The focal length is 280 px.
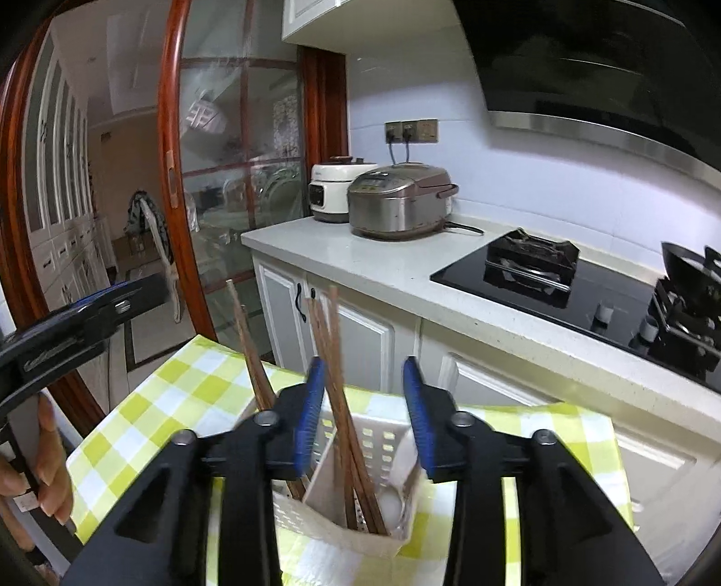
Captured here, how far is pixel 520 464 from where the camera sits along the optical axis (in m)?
0.060

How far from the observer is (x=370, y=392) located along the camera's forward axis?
0.414 m

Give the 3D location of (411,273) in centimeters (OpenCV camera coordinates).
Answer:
(10.6, -4.2, 58.2)

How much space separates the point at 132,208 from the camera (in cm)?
153.6

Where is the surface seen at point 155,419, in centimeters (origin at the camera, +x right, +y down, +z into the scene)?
(-33.3, 20.3, 33.2)

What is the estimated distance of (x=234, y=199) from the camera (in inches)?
42.97

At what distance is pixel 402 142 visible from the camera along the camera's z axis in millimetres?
1044

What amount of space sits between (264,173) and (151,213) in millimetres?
1168

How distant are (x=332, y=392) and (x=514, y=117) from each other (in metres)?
0.881

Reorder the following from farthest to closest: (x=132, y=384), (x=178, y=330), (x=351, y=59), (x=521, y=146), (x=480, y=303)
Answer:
1. (x=178, y=330)
2. (x=132, y=384)
3. (x=351, y=59)
4. (x=521, y=146)
5. (x=480, y=303)

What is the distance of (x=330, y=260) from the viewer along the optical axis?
0.675 m

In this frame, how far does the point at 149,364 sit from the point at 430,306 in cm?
194.1

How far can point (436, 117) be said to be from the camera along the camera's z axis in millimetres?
897

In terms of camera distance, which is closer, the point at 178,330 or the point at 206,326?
the point at 206,326

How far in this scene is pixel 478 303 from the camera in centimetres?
45.2

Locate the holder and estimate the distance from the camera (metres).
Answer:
(360,533), 0.141 metres

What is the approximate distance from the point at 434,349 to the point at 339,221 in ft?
2.162

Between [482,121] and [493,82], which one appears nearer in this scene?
[493,82]
